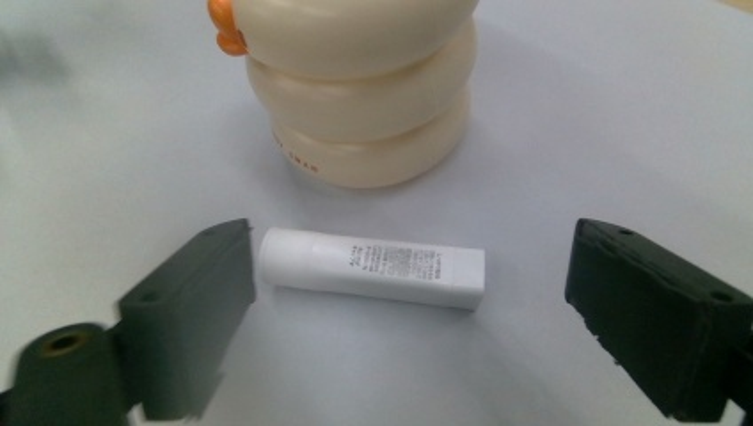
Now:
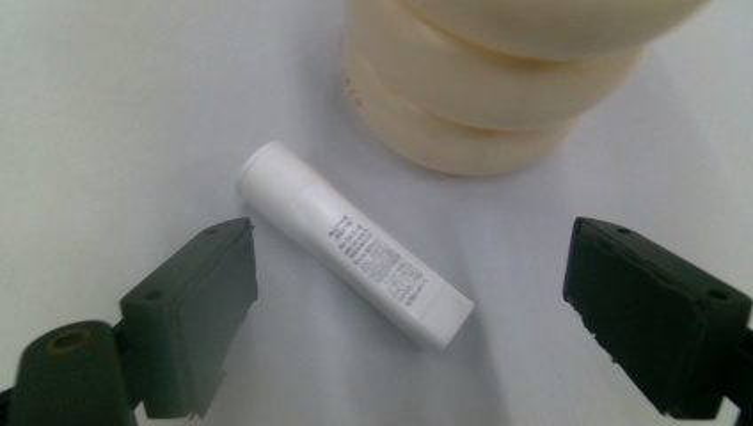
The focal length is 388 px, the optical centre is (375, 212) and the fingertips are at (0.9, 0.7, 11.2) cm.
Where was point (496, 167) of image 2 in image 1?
[437, 155]
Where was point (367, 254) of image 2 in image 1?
[387, 262]
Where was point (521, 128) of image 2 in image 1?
[433, 115]
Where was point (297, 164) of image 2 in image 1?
[296, 235]
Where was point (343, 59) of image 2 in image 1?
[285, 146]
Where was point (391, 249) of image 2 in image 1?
[401, 248]
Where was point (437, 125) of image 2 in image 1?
[377, 148]
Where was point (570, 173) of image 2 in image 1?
[494, 132]
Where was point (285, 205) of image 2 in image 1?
[305, 265]
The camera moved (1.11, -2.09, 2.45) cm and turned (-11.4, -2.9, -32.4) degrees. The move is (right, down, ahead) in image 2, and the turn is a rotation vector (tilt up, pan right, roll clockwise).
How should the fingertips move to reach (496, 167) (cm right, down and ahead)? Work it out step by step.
In image 1: (437, 155)
Lens distortion: small
Corrected for the turn = (437, 155) rotated by (11.4, 2.9, 32.4) degrees = (503, 127)
Parallax in y = 127 - 167 = -40 px
Pixels from centre = 127 - 212 = -85 px
Depth = (focal length * move down - pixels from centre * move ahead) / parallax = (388 * (-2.09) - (-85) * 2.45) / (-40) = (-810.92 - (-208.25)) / (-40) = -602.67 / (-40) = 15.1 cm
Right of the camera = (x - centre x) * depth / focal length = (496 - 375) * 15.1 / 388 = 4.7 cm
Down from the camera = (y - centre y) * depth / focal length = (167 - 212) * 15.1 / 388 = -1.8 cm
Offset = (right, down, depth) - fingertips = (4.7, -1.8, 15.1) - (0.9, 0.7, 11.2) = (3.8, -2.5, 3.9) cm
Between the fingers? no
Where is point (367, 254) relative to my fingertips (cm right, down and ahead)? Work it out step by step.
In image 1: (387, 262)
Lens distortion: small
Corrected for the turn = (387, 262) rotated by (11.4, 2.9, 32.4) degrees = (398, 193)
Parallax in y = 193 - 254 = -61 px
Pixels from centre = 193 - 212 = -19 px
Depth = (focal length * move down - pixels from centre * move ahead) / parallax = (388 * (-2.09) - (-19) * 2.45) / (-61) = (-810.92 - (-46.55)) / (-61) = -764.37 / (-61) = 12.5 cm
Right of the camera = (x - centre x) * depth / focal length = (367 - 375) * 12.5 / 388 = -0.3 cm
Down from the camera = (y - centre y) * depth / focal length = (254 - 212) * 12.5 / 388 = 1.4 cm
Offset = (right, down, depth) - fingertips = (-0.3, 1.4, 12.5) - (0.9, 0.7, 11.2) = (-1.2, 0.7, 1.3) cm
Between the fingers? maybe
